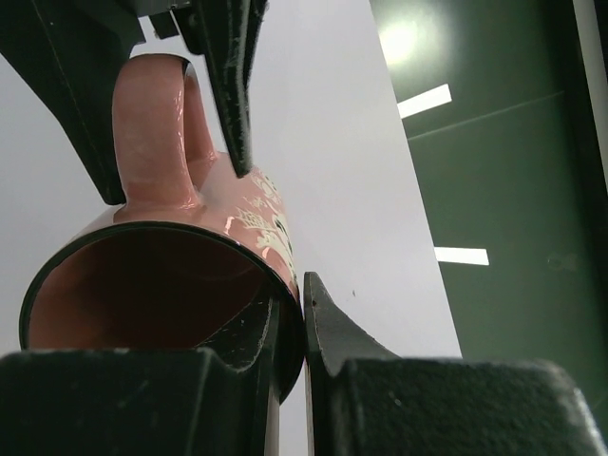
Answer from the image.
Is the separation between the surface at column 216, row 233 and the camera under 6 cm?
No.

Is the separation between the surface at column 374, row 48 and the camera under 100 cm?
Yes.

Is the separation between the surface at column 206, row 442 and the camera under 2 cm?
No.

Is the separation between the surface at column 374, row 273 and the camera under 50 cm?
No.

